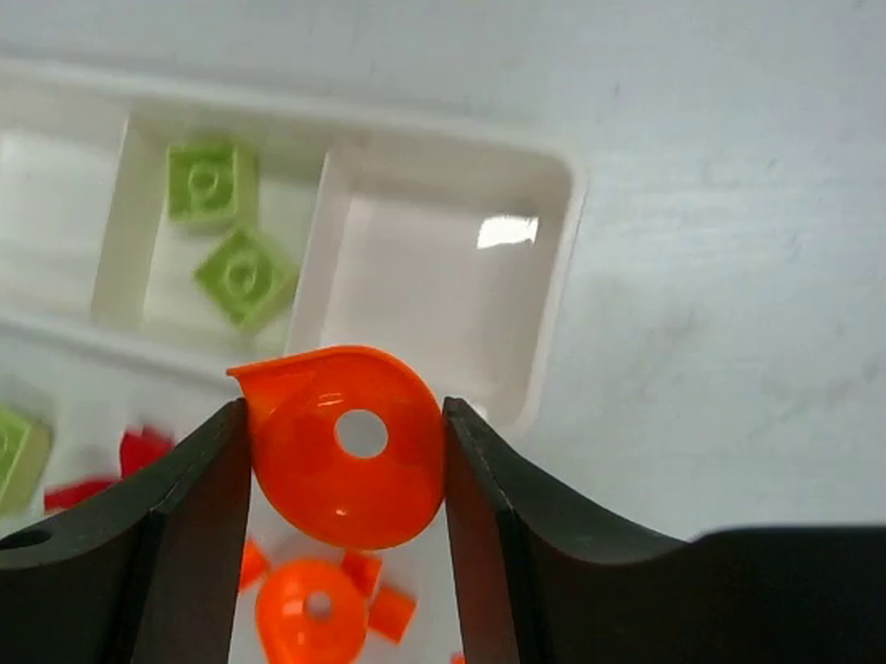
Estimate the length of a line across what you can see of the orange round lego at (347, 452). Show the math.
True span ≈ 4.6 cm
Endpoints: (325, 349), (369, 552)
Span in the image = √((369 - 325)² + (552 - 349)²) = 208 px
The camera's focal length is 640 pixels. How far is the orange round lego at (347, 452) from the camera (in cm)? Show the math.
Distance from the camera = focal length · true span / span in the image = 640 · 4.6 / 208 = 14.2 cm
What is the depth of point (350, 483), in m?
0.145
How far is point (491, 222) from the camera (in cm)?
25.6
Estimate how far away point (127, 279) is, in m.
0.275
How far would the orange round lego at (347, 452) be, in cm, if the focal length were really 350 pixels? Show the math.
Distance from the camera = focal length · true span / span in the image = 350 · 4.6 / 208 = 7.7 cm
